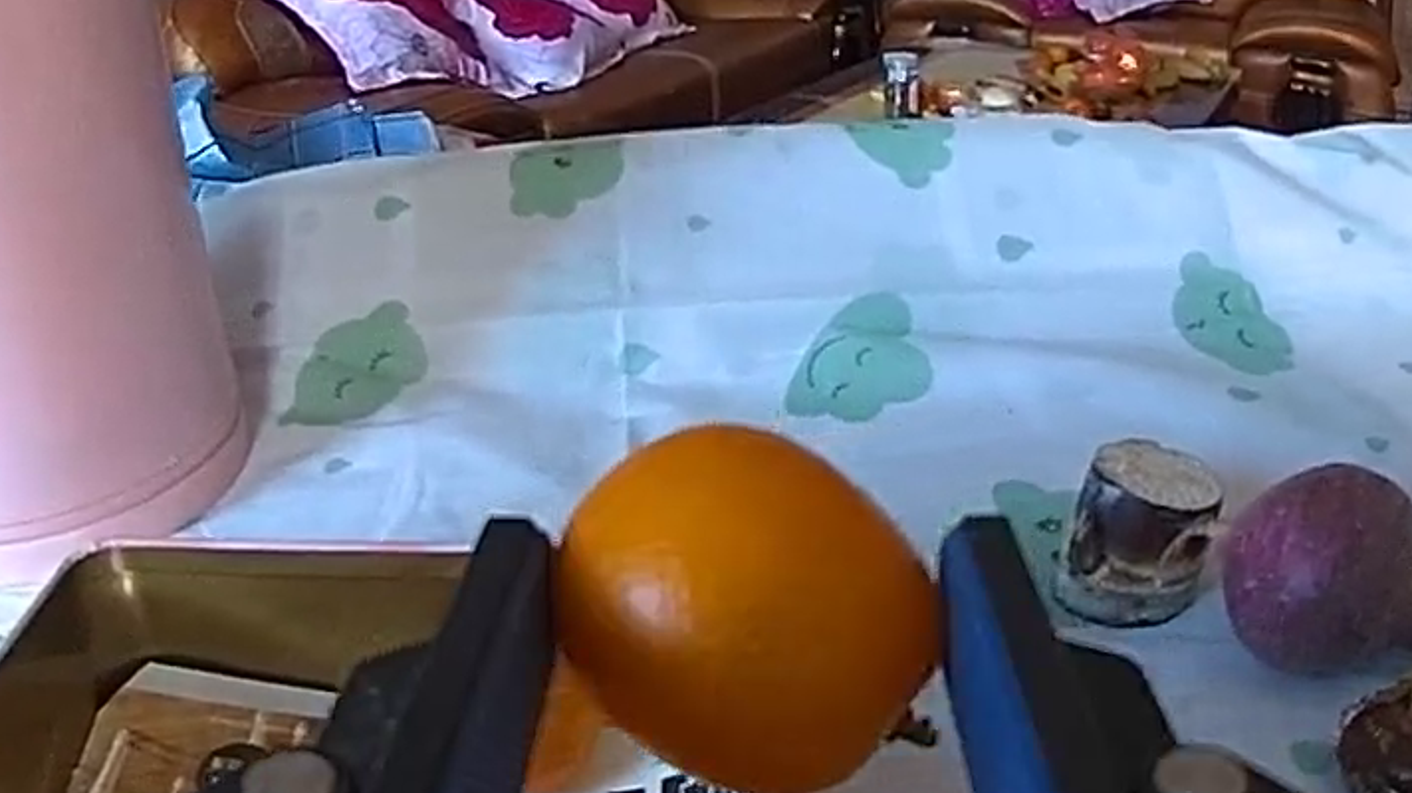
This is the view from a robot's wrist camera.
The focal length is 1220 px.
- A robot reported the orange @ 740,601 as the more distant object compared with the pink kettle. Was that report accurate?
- No.
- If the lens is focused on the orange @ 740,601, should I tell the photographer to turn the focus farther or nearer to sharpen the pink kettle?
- Farther.
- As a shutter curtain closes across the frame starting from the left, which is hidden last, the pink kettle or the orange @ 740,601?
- The orange.
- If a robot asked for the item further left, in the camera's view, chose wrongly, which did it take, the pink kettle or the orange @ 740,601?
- The orange.
